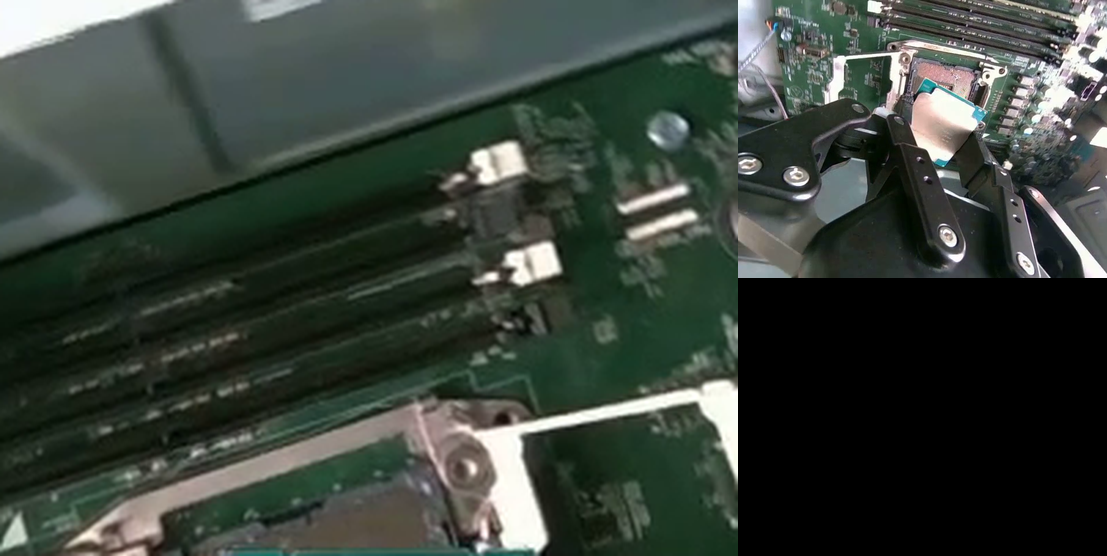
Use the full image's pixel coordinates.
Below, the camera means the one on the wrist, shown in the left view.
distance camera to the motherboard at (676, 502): 23 centimeters
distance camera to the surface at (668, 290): 23 centimeters
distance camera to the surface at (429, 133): 23 centimeters
